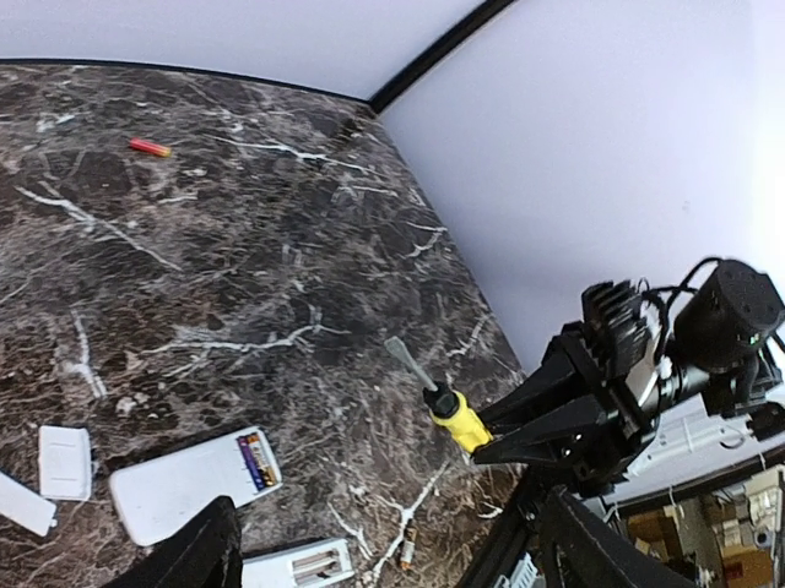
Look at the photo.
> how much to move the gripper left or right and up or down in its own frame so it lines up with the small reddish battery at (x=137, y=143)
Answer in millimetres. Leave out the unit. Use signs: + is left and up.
[247, 82]
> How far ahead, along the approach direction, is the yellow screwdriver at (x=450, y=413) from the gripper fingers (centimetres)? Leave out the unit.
9.4
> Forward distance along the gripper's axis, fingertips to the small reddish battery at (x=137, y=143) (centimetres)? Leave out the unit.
31.9
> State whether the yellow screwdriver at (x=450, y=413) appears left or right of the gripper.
right
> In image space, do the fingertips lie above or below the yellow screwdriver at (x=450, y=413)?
below
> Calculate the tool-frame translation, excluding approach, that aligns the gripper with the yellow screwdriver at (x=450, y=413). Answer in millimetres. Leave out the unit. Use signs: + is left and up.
[-30, -45]
